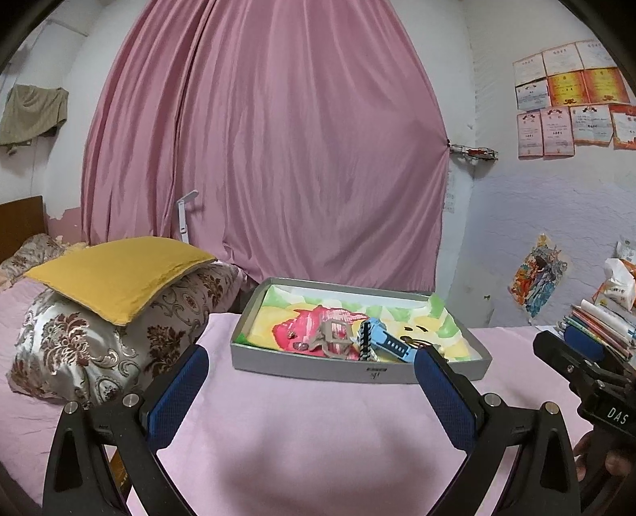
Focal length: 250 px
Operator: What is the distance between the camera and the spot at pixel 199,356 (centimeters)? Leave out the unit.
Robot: 9.5
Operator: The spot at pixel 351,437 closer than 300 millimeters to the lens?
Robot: yes
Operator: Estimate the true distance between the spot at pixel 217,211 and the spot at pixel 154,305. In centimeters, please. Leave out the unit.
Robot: 90.8
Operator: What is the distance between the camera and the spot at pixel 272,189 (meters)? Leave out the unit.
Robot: 1.316
